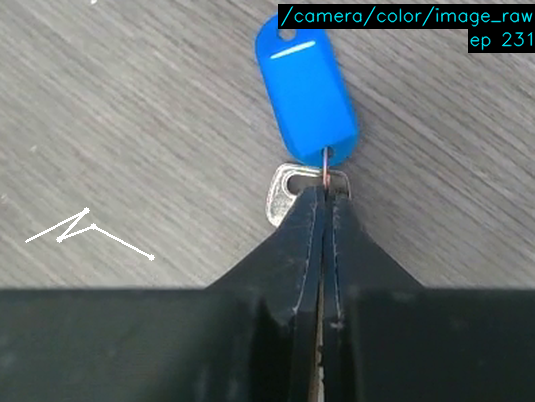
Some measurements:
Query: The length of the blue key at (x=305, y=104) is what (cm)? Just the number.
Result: 4.9
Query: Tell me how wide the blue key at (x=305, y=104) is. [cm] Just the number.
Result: 2.2
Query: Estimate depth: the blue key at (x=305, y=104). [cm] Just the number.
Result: 15.5
